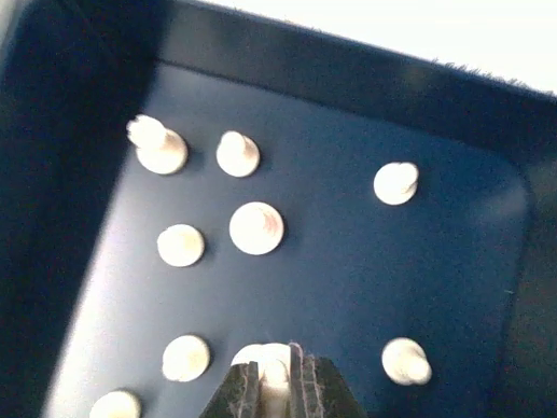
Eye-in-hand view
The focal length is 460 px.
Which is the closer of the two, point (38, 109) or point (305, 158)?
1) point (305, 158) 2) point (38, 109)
2
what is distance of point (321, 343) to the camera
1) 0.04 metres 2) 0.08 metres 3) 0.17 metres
3
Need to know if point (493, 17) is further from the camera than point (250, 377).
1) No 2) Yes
2
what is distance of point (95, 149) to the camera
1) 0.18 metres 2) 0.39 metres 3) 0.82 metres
1
